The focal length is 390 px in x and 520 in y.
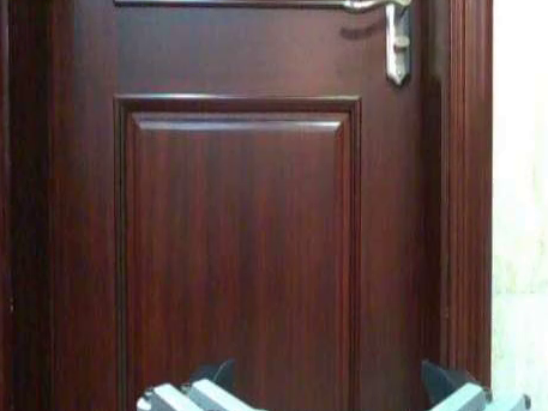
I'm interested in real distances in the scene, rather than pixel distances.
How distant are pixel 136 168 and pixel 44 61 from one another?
218mm

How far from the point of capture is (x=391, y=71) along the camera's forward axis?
735 millimetres

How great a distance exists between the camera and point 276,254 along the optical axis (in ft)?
2.464

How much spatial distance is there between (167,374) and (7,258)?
30.4 cm

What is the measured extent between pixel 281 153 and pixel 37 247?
0.459m

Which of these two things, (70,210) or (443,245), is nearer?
(443,245)

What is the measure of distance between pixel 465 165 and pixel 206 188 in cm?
46.4

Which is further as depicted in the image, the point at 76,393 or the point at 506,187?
the point at 76,393

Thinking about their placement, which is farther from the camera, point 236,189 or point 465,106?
point 236,189

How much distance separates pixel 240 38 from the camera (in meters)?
0.769

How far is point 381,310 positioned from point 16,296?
644 millimetres

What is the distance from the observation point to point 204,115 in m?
0.770

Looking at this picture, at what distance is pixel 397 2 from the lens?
0.714 meters

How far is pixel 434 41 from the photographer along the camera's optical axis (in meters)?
0.675

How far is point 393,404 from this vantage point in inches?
28.54

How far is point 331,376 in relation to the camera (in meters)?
0.737

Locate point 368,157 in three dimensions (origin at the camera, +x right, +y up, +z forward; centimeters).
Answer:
(18.3, 6.8, 74.1)

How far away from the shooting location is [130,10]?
0.787 metres

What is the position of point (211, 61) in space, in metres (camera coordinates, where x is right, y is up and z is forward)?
(-0.116, 0.204, 0.771)

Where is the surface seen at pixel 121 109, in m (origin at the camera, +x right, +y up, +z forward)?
(-0.287, 0.134, 0.779)

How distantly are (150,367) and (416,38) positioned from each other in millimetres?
694
